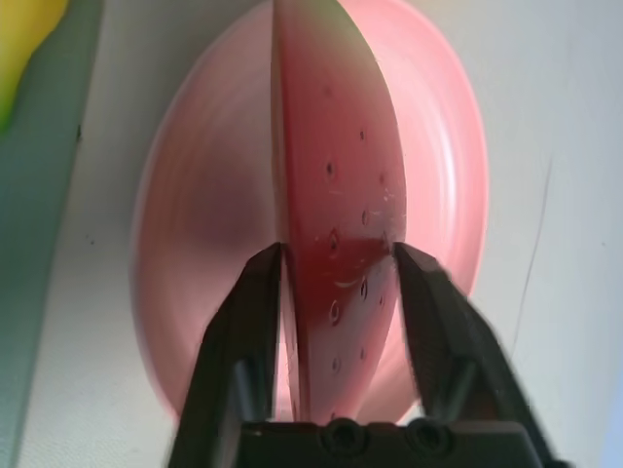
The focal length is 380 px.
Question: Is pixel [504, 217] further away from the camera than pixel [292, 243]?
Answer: yes

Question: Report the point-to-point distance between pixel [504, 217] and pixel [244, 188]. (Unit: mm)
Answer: about 203 millimetres

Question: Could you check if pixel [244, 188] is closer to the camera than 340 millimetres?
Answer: yes

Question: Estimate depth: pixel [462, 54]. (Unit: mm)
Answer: about 217 millimetres

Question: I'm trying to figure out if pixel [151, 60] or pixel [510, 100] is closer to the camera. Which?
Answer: pixel [151, 60]

